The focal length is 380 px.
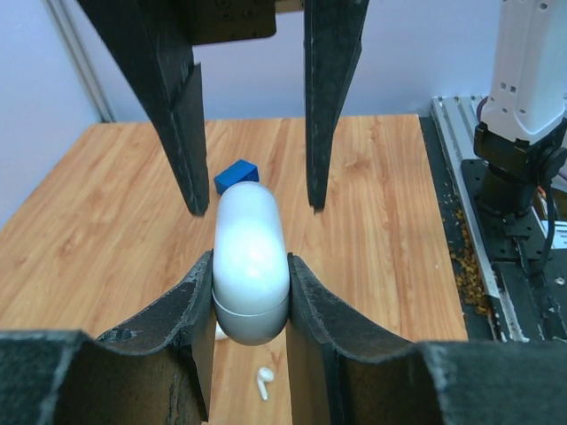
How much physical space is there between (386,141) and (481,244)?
26.0 cm

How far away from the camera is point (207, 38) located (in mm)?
161

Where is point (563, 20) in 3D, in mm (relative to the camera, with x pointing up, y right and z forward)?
(161, 235, 337)

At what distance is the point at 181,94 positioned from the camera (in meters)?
0.14

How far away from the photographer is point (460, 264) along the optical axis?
0.51m

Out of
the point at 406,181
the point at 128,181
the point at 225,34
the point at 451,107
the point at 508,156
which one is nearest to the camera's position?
the point at 225,34

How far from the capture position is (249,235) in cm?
11.8

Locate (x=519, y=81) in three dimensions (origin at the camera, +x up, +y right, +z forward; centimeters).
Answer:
(12.7, 22.7, 38.4)

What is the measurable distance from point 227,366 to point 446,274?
285 mm

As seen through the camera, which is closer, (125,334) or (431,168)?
(125,334)

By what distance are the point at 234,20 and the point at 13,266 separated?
58.1 centimetres

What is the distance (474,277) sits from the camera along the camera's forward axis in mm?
493

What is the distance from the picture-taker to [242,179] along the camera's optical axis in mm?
608

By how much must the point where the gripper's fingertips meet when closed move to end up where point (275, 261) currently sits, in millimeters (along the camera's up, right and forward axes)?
(4, 9, -34)

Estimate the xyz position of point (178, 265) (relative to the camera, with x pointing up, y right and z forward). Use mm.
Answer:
(-74, -148, 529)

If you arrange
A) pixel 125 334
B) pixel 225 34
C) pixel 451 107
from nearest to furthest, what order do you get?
pixel 125 334
pixel 225 34
pixel 451 107

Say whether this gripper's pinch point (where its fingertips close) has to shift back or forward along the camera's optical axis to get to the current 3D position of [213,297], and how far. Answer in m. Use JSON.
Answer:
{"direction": "back", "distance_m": 0.033}

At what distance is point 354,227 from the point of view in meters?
0.55

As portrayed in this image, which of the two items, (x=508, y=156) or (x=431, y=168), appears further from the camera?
(x=431, y=168)

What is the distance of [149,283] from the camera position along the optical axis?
0.51 metres

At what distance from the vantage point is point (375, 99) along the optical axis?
2.615 ft

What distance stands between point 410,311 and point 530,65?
27.5 centimetres

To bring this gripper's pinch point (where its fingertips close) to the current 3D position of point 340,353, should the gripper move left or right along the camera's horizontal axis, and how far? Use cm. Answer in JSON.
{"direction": "right", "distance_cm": 2.1}

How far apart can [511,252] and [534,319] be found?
8.8cm

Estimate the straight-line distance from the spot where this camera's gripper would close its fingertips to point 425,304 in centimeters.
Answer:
36.4

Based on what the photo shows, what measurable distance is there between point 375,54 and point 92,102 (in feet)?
2.05
